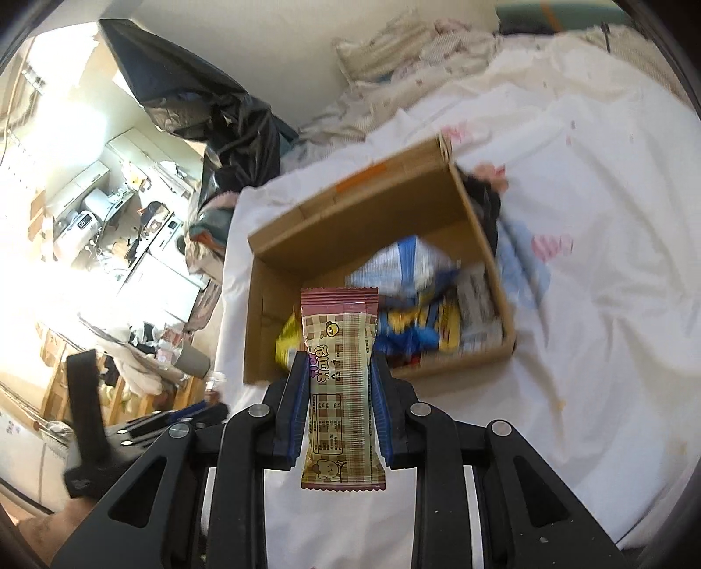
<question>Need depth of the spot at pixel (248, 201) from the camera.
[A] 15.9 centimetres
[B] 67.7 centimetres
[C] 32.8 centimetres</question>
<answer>B</answer>
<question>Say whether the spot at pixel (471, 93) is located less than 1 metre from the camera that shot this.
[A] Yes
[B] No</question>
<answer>A</answer>
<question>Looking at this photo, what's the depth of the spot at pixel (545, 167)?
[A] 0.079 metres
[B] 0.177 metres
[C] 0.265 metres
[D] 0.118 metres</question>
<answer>C</answer>
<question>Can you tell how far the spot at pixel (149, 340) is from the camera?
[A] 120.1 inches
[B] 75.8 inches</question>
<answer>B</answer>
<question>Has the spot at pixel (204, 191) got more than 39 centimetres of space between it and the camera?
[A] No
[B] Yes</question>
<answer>B</answer>
